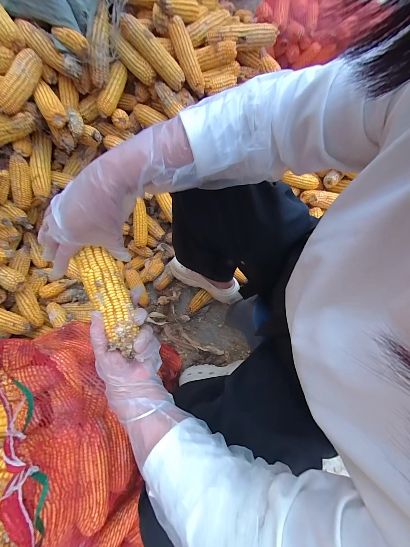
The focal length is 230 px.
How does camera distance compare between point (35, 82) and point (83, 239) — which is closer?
point (83, 239)

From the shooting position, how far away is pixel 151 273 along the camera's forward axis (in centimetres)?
84.4

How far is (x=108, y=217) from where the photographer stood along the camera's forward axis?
12.47 inches

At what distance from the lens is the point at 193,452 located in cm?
25.8

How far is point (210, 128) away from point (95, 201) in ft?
0.55

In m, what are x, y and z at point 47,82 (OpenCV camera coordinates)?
(-0.444, -0.537, 0.653)

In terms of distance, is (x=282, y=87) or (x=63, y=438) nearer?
(x=282, y=87)

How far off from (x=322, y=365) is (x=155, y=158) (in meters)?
0.30

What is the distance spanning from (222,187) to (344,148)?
0.17 metres

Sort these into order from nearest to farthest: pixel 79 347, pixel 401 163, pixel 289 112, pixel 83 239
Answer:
pixel 401 163 → pixel 289 112 → pixel 83 239 → pixel 79 347

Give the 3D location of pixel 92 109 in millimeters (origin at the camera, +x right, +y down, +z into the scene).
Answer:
(-345, -501, 710)

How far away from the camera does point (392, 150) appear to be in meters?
0.19

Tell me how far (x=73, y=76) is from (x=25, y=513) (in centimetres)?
88.7

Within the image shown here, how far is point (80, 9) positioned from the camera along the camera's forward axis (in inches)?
22.96

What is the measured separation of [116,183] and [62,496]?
432mm

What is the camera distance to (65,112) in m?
0.60

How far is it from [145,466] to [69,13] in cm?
95.3

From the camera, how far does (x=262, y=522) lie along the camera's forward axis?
0.666ft

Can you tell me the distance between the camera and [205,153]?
0.29m

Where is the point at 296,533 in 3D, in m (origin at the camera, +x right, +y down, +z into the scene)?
(0.068, 0.194, 0.173)

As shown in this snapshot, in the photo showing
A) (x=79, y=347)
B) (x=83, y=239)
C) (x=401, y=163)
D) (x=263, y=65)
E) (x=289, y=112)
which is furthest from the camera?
(x=263, y=65)

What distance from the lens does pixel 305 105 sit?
0.775ft

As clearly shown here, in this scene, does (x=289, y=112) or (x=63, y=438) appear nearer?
(x=289, y=112)
